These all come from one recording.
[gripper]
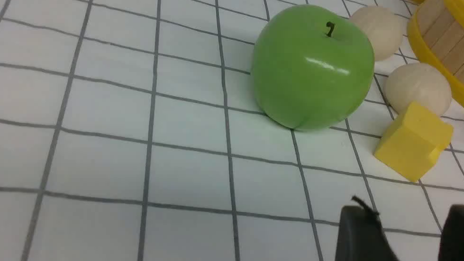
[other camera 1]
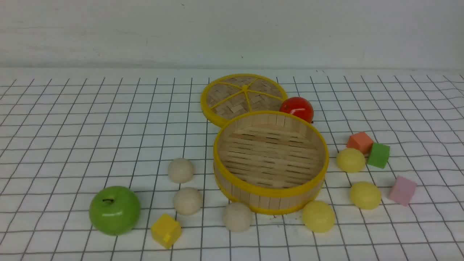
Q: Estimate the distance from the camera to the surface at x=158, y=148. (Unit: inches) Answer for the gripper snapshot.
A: About 9.2 inches from the camera.
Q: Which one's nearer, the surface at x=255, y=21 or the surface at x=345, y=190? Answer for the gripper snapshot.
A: The nearer one is the surface at x=345, y=190.
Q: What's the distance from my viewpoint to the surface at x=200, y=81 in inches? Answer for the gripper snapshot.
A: The depth is 11.1 inches.
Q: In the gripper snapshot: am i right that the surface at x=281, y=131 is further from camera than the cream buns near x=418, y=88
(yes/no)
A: no
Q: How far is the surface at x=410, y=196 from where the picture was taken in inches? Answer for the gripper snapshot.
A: I'd estimate 11.0 inches.
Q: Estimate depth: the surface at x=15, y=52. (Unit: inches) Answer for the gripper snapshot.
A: 9.6 inches, roughly.
